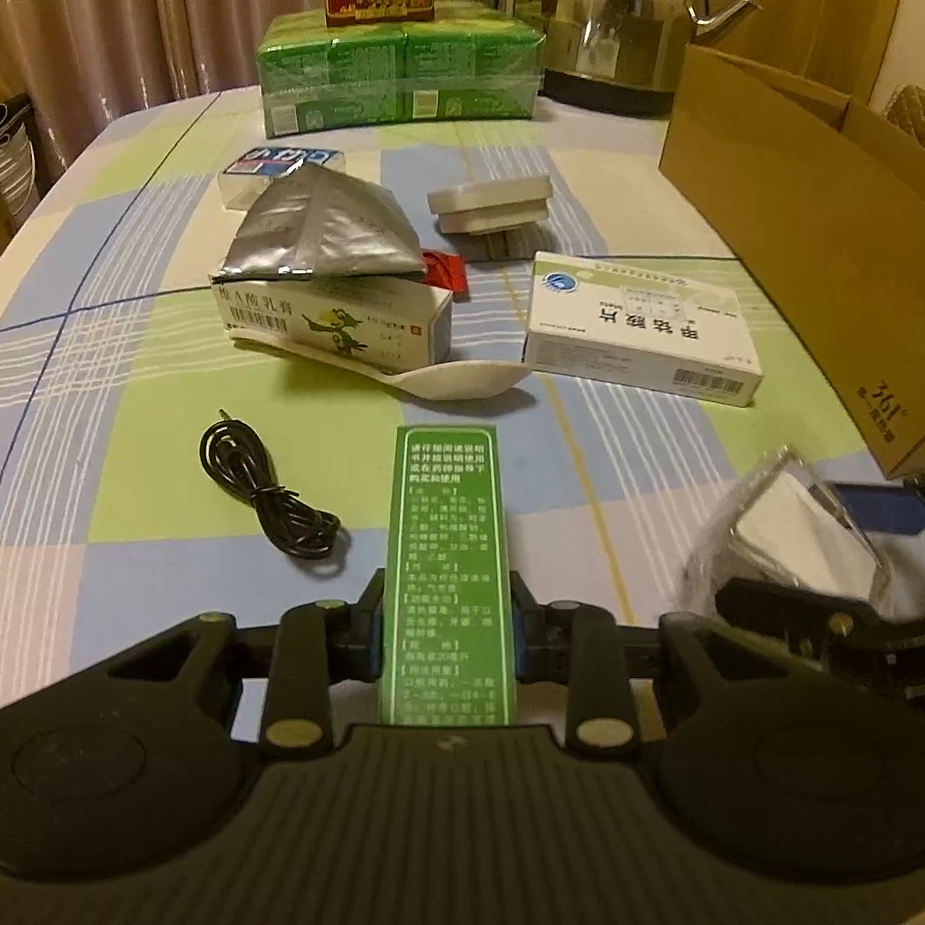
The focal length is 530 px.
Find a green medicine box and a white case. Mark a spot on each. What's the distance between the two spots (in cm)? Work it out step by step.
Green medicine box: pixel (451, 556), depth ≈ 13.0 cm
White case: pixel (490, 207), depth ≈ 27.9 cm
Offset in the image plane ≈ 16.8 cm
Depth offset = 27.9 − 13.0 = 14.9 cm
Distance = √(offset in the image plane² + depth offset²) = √(16.8² + 14.9²) = 22.5 cm
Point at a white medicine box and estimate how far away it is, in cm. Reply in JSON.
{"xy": [647, 335], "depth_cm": 24.1}
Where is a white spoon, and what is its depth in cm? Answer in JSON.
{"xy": [455, 378], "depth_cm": 22.8}
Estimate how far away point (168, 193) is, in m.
0.364
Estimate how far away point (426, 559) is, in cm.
12.9
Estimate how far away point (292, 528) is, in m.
0.183
